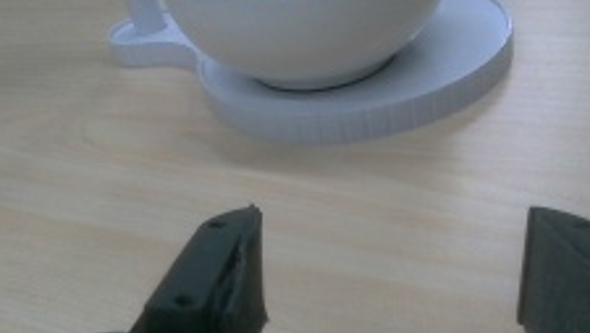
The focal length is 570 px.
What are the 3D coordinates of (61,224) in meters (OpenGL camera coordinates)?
(-0.101, -0.026, -0.255)

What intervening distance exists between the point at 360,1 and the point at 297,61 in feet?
0.123

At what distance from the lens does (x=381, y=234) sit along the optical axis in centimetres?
20.7

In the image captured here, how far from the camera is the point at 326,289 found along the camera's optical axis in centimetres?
19.1

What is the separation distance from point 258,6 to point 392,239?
10.2 centimetres

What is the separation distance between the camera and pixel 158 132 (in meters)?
0.302

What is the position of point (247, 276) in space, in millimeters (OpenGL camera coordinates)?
(-7, -17, -89)

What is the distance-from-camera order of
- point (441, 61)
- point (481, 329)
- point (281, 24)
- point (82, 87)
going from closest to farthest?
point (481, 329)
point (281, 24)
point (441, 61)
point (82, 87)

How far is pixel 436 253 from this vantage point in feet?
0.637

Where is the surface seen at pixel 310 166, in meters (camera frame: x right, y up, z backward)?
(0.007, 0.000, -0.251)

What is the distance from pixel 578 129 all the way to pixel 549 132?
12 mm

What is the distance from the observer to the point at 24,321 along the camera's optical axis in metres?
0.211

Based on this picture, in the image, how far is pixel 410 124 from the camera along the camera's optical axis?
0.256 m

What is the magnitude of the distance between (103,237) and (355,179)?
10.7 cm

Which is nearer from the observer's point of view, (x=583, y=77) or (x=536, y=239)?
(x=536, y=239)

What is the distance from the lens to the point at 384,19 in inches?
9.19

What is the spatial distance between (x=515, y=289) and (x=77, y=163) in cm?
21.8

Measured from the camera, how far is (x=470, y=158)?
0.760ft

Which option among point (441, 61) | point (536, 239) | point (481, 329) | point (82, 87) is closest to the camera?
point (536, 239)

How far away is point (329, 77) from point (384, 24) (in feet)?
0.115

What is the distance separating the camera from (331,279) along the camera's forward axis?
0.195m

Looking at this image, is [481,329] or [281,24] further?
[281,24]

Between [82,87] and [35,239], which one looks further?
[82,87]
